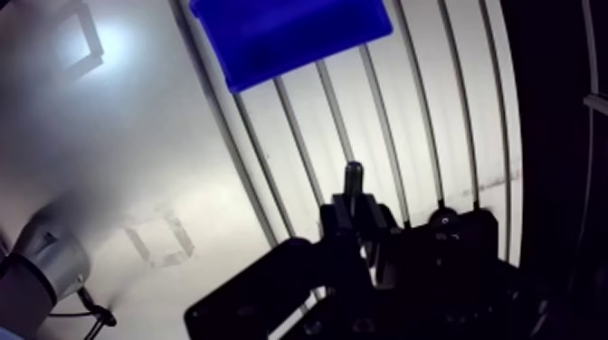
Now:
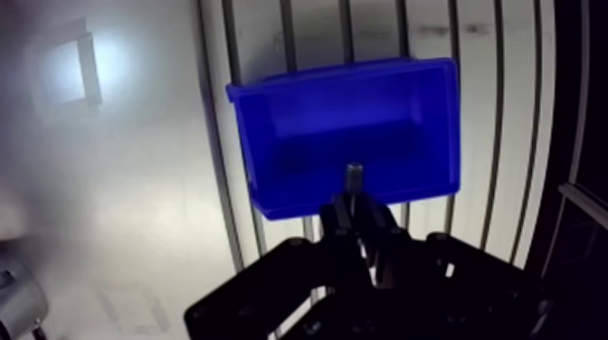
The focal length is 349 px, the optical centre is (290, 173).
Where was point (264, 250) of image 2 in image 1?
[259, 145]
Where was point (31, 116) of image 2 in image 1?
[50, 84]
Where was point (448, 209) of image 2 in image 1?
[416, 73]
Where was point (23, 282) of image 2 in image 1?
[66, 243]
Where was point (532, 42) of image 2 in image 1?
out of view
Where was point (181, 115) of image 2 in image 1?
[164, 42]
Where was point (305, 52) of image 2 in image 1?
out of view
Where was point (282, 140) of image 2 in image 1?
[248, 40]
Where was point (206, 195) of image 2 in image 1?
[197, 103]
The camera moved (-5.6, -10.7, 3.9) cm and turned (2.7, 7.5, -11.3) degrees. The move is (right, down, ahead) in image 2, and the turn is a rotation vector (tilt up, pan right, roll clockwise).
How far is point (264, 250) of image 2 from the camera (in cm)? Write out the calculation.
In image 1: (259, 145)
Lens distortion: small
Without the rotation = (259, 145) rotated by (-2.7, -7.5, 11.3) degrees = (217, 151)
Parallax in y = 151 - 250 = -99 px
Pixels from centre = 151 - 173 = -22 px
Depth = (focal length * move down - pixels from centre * move ahead) / parallax = (349 * (-10.7) - (-22) * 3.9) / (-99) = (-3734.3 - (-85.8)) / (-99) = -3648.5 / (-99) = 36.9 cm
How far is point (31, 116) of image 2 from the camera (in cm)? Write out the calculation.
In image 1: (50, 84)
Lens distortion: too large to triangulate
Estimated depth ≈ 30.1 cm
